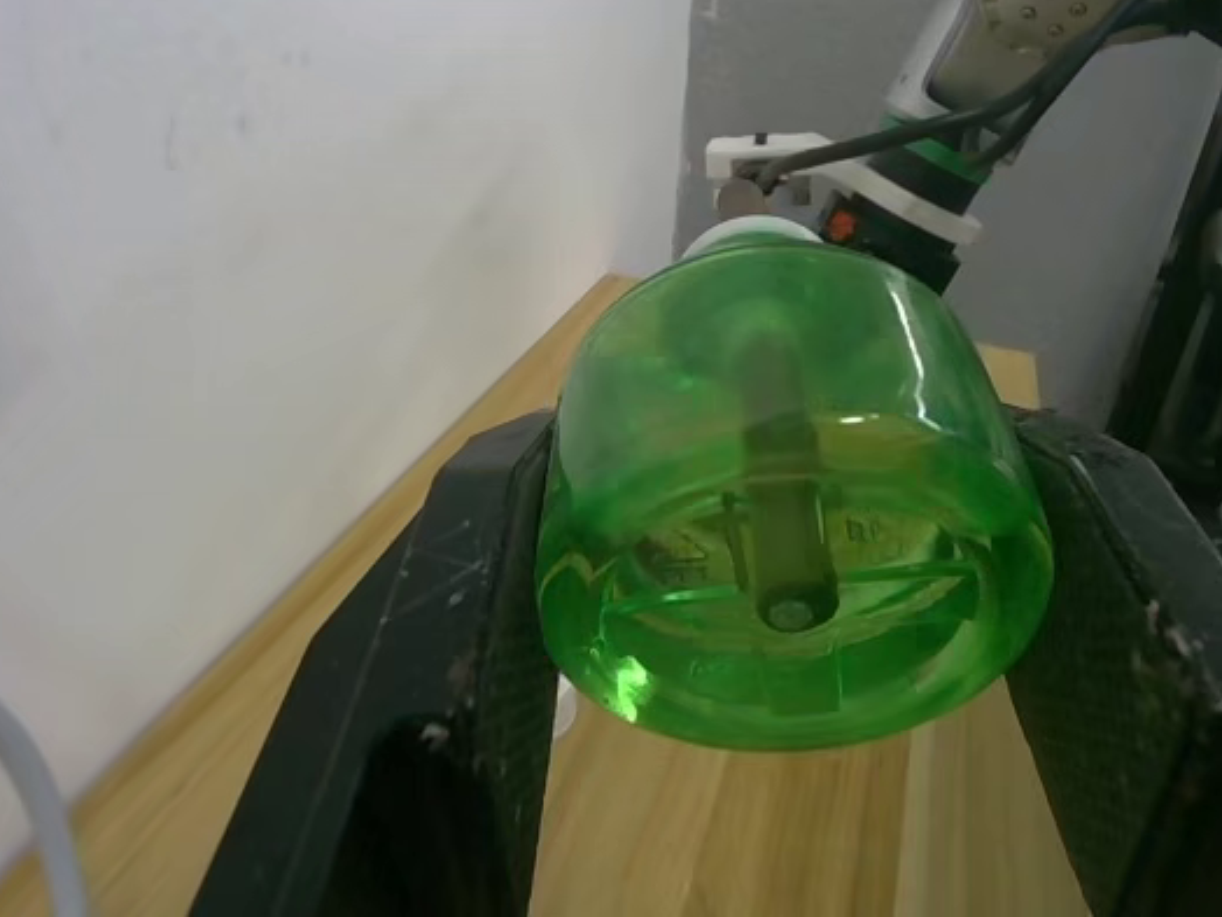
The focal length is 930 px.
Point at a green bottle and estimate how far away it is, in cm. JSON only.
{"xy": [794, 554], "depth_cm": 7.3}
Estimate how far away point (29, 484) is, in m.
0.246
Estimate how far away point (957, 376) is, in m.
0.077
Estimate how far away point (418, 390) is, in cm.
43.2
